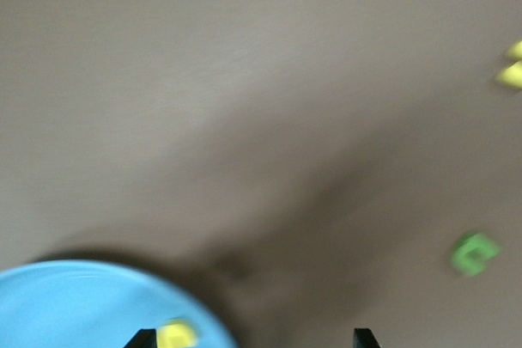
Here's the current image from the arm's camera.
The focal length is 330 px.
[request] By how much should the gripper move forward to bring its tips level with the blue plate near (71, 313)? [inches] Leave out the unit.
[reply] 1.9
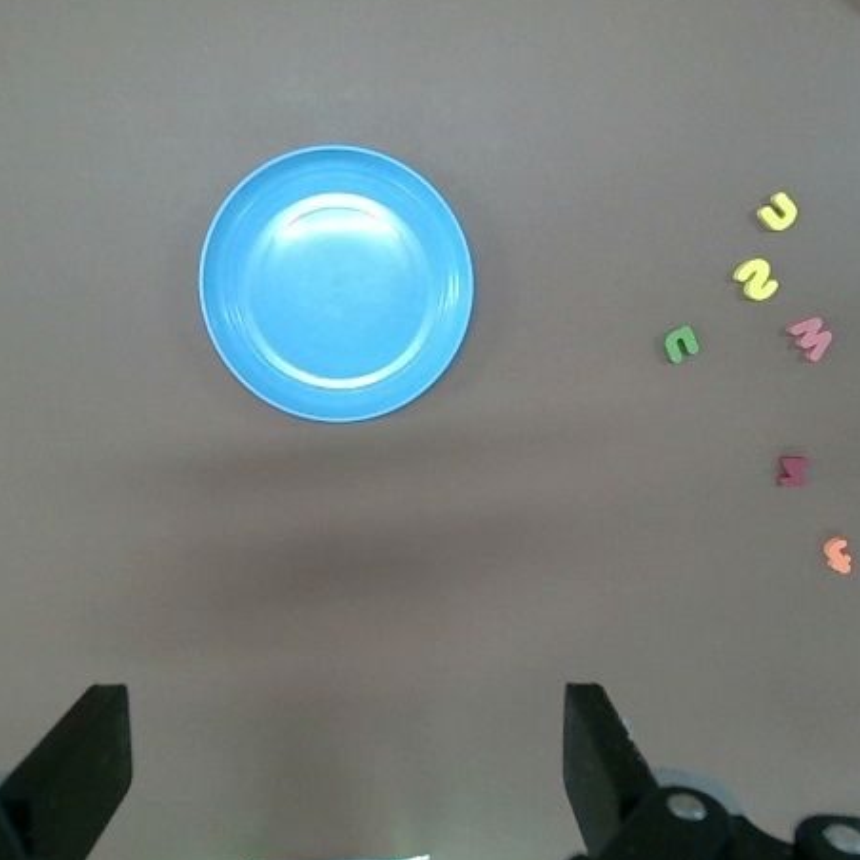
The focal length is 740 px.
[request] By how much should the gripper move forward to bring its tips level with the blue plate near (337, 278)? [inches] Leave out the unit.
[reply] 15.6
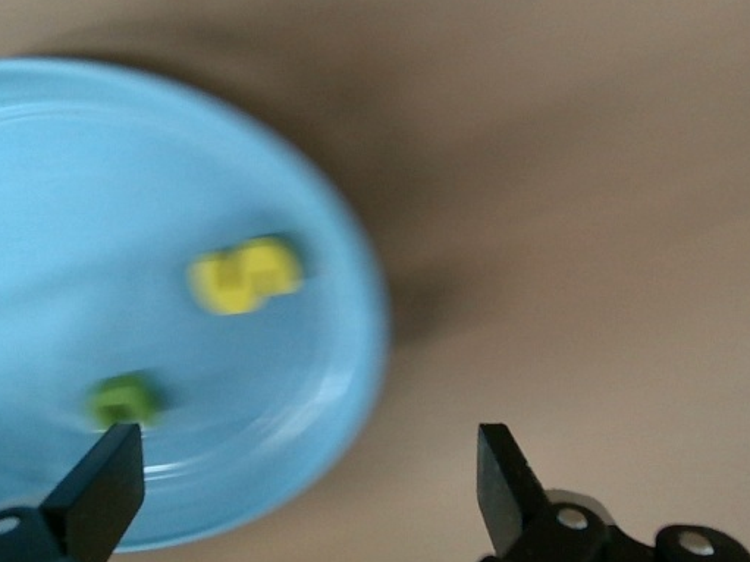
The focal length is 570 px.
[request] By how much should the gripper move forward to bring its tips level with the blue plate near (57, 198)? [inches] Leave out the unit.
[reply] 0.9
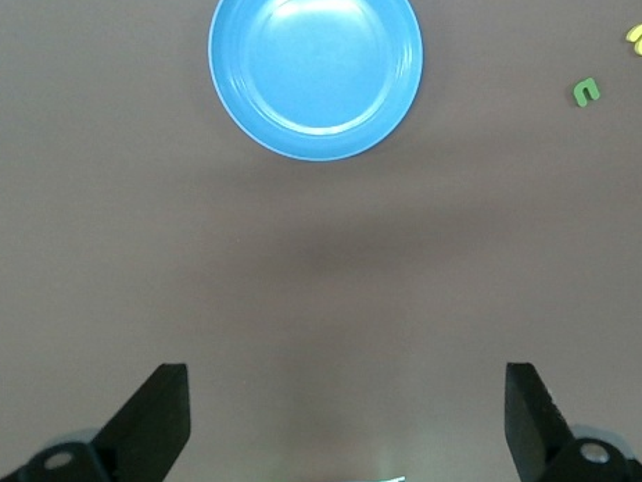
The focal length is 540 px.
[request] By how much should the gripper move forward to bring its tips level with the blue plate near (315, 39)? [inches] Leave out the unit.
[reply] 14.1
